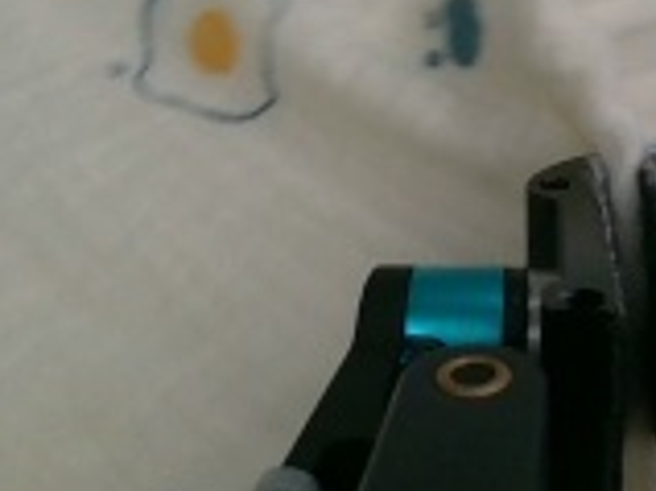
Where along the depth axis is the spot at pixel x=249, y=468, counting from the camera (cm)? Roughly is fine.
11
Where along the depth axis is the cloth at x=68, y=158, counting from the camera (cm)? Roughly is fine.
12
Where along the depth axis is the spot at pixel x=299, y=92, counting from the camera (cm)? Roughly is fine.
15
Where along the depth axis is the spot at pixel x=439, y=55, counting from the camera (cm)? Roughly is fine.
16
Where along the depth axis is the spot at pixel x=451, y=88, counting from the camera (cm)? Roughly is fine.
15
